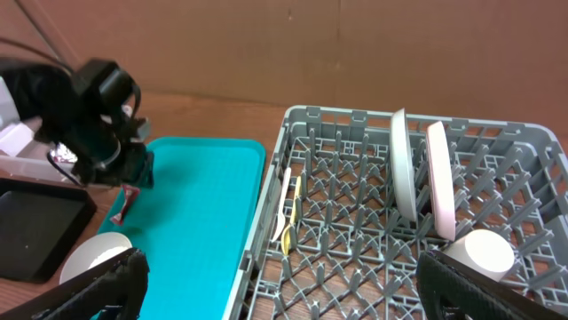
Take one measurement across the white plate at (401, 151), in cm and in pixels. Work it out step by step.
Physical span ≈ 15.6 cm
Opposite edges: (396, 112), (408, 218)
Span in the image = sqrt((408 - 396)^2 + (218 - 112)^2) = 107 px
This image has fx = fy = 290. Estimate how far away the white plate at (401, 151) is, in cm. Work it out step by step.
Depth = focal length * physical span / span in the image = 290 * 15.6 / 107 = 42.3 cm
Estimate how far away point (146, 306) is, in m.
0.48
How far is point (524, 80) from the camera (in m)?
0.55
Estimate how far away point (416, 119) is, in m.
0.55
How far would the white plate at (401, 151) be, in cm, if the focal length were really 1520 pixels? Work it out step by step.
Depth = focal length * physical span / span in the image = 1520 * 15.6 / 107 = 221.6 cm
